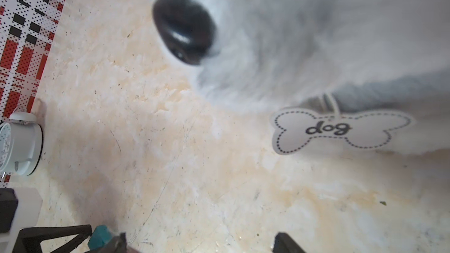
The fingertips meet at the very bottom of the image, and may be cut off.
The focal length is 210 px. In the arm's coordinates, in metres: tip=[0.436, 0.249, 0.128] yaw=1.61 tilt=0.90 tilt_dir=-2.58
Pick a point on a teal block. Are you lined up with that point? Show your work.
Teal block: pixel (102, 236)
Going straight down, the gripper lands at: (264, 226)
Gap right in the picture: about -0.231 m
Gap up in the picture: about -0.027 m
Picture right, in the arm's axes = (cos(yaw), sin(yaw)) = (cos(1.61), sin(1.61)) = (-0.039, 0.999)
Picture up, in the arm's axes = (-sin(yaw), cos(yaw)) = (-0.999, -0.039)
Move = gap right * picture right + gap up * picture up = -0.231 * (-0.039, 0.999) + (-0.027) * (-0.999, -0.039) = (0.036, -0.230) m
Target = tip + move = (0.436, 0.249) + (0.036, -0.230) = (0.472, 0.019) m
Length of the move = sqrt(0.036^2 + (-0.230)^2) = 0.233 m
Lined up (within 0.02 m)? 0.233 >= 0.02, so no
